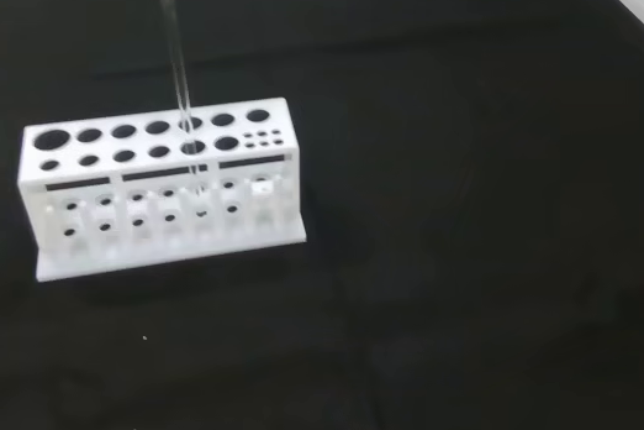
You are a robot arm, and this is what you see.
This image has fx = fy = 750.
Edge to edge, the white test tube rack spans thirteen centimetres.
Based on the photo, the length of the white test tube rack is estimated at twenty-three centimetres.
